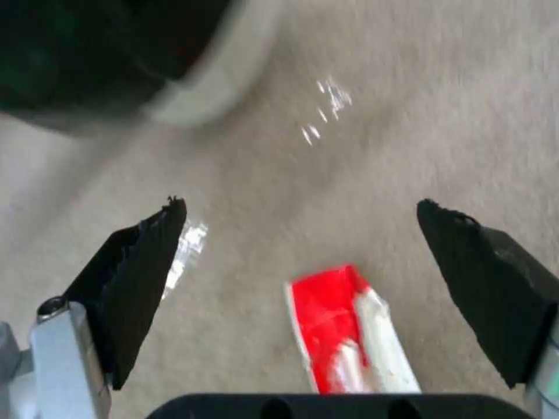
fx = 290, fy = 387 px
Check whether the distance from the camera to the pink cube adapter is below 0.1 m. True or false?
I can't spot any pink cube adapter.

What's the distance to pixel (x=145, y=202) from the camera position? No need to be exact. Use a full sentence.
The distance from the camera to pixel (x=145, y=202) comes out to 0.38 m.

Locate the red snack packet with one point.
(x=343, y=328)

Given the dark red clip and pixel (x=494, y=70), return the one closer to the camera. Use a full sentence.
I can't spot any dark red clip.

